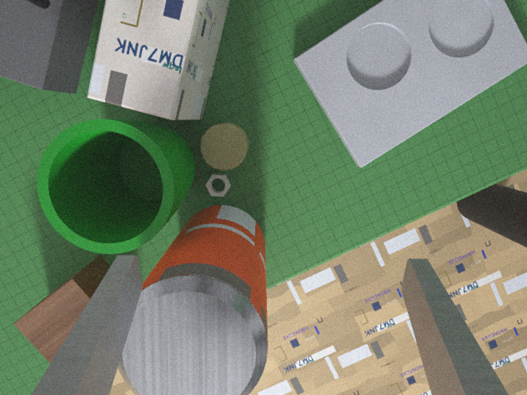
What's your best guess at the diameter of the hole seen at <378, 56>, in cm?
3.7 cm.
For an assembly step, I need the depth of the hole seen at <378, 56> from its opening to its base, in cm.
0.5 cm.
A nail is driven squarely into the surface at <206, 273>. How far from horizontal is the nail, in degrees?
2°.
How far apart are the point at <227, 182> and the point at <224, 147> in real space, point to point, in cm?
3.4 cm.
